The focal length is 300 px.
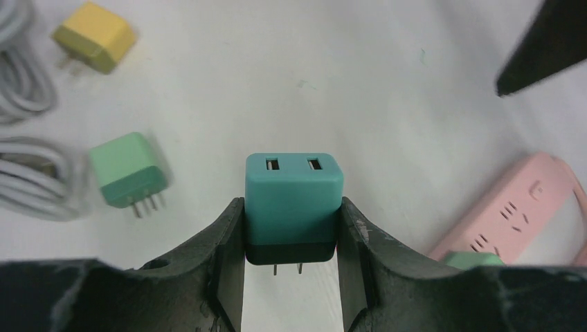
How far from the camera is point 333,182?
4.66 inches

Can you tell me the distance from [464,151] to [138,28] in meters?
0.331

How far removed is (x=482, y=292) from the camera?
3.8 cm

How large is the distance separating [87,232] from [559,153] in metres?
0.444

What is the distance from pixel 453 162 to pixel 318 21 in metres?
0.195

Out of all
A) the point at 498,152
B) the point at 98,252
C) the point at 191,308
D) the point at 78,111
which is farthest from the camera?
the point at 498,152

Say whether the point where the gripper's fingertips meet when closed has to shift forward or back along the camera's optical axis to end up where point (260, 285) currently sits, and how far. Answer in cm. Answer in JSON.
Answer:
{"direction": "forward", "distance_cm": 8.4}

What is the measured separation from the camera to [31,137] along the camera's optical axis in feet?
0.773

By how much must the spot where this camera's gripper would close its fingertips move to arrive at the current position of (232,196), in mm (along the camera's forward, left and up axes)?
(98, 52, -5)

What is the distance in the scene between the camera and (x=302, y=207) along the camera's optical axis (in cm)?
12.0

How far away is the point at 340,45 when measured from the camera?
11.89 inches

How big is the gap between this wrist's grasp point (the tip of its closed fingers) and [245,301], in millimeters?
122

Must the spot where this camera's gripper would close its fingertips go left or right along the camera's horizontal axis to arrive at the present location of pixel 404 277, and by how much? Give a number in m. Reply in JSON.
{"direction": "right", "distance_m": 0.022}

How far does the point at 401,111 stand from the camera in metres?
0.293

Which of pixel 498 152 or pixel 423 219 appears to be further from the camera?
pixel 498 152

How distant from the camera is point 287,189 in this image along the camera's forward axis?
0.116 meters

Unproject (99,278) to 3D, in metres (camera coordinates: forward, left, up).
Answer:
(0.039, 0.027, -0.015)

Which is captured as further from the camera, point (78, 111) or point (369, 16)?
point (369, 16)

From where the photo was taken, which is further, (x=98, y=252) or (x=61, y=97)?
(x=61, y=97)

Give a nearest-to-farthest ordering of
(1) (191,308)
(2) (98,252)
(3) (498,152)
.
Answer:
(1) (191,308) → (2) (98,252) → (3) (498,152)

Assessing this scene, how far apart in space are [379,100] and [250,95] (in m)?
0.124

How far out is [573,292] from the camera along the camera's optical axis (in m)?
0.032

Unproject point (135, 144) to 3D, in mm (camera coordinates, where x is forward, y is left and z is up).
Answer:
(221, 121, 16)

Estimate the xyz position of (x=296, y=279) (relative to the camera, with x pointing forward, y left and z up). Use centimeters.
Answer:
(23.8, 0.1, -9.0)

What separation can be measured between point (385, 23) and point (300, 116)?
14.8 cm

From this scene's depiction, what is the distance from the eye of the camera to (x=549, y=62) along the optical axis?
0.167 m

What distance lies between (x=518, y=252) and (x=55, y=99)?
401mm
